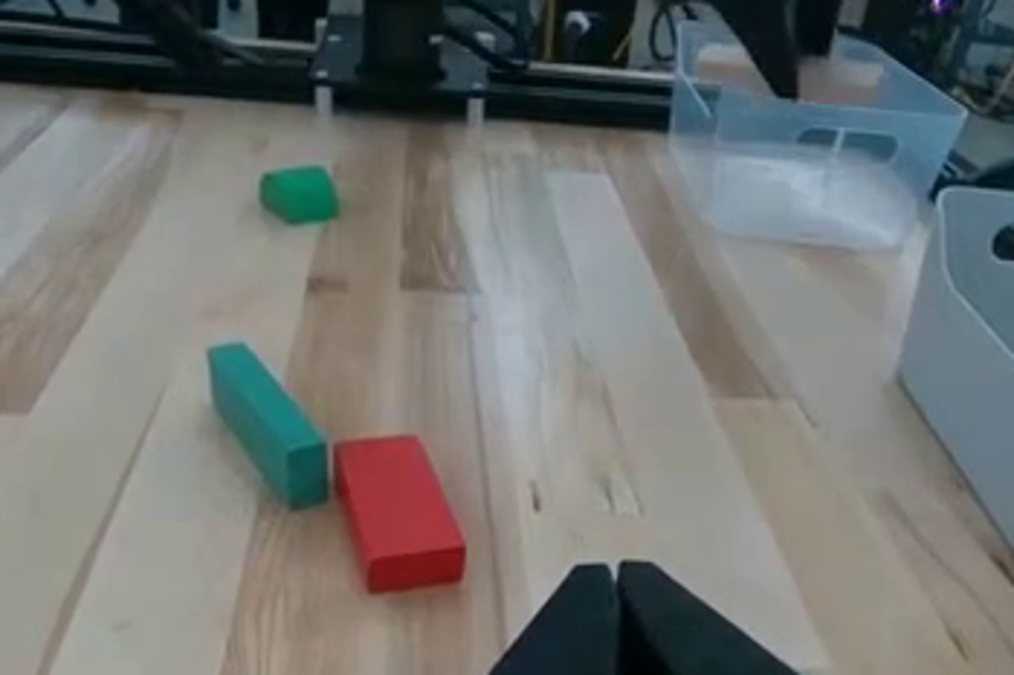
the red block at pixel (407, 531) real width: 1.3 inches
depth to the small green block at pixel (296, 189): 19.7 inches
